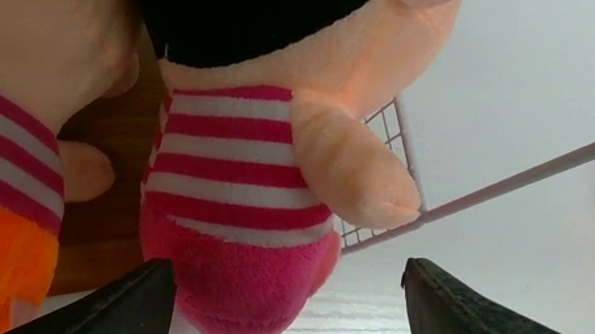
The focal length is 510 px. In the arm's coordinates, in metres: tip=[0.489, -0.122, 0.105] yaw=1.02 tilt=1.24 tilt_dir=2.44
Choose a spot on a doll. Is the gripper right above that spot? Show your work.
Doll: pixel (295, 8)
Where the gripper would land: (289, 267)
Gap right in the picture ~ -0.014 m
Gap up in the picture ~ 0.057 m
Picture right, in the arm's axes = (cos(yaw), sin(yaw)) = (cos(1.02), sin(1.02)) = (0.523, 0.852)
Picture up, in the arm's axes = (-sin(yaw), cos(yaw)) = (-0.852, 0.523)
Move = gap right * picture right + gap up * picture up = -0.014 * (0.523, 0.852) + 0.057 * (-0.852, 0.523) = (-0.056, 0.018) m
Goal = tip + move = (0.489, -0.122) + (-0.056, 0.018) = (0.433, -0.104) m
Distance to move = sqrt((-0.056)**2 + 0.018**2) = 0.059 m
Lined up (within 0.02 m)? 0.059 >= 0.02, so no
